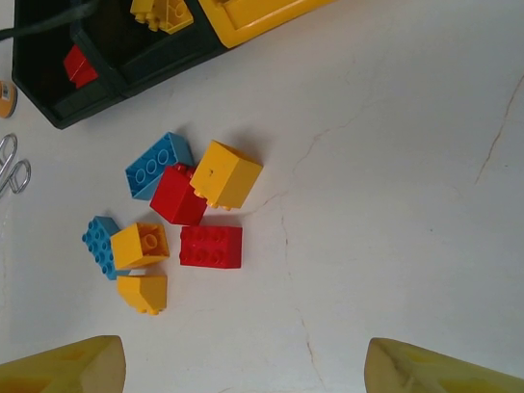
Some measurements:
1. how to center the jaws on the yellow container at <240, 13>? left or right, up or down, how much
(in millimeters) Answer in JSON. Count right and up as positive.
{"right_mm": -3, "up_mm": 83}
2. What's the sideways correction so the jaws line up with the red lego at <208, 246> (millimeters)? Answer in JSON. Positive means right.
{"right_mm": -27}
3. Are the gripper fingertips closer than 120 mm to the blue lego at <171, 149>? Answer in JSON.
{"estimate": false}
4. fingertips to the yellow container at <240, 13>, forward component along the approach axis only (millimeters)? Answer in JSON.
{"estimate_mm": 232}
5. How far back from the lens is the red lego at <208, 246> (millimeters)? Answer in JSON.
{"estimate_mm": 290}
